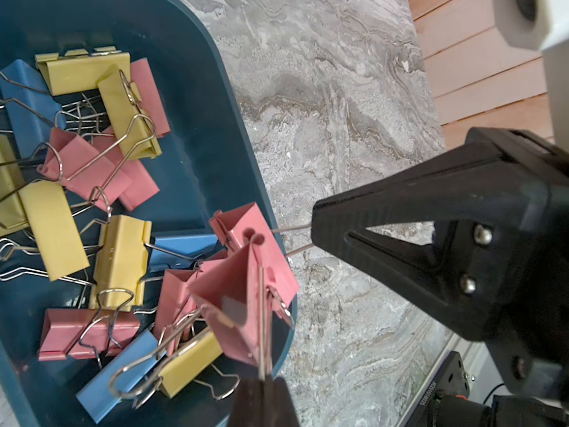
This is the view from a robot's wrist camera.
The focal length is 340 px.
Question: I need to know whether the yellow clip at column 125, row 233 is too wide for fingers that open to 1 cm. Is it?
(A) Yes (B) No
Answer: A

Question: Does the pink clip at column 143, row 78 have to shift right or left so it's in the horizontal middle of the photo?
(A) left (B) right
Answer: B

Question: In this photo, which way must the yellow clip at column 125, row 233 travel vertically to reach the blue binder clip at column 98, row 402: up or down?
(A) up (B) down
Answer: B

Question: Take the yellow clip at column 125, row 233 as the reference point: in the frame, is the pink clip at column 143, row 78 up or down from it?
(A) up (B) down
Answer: A

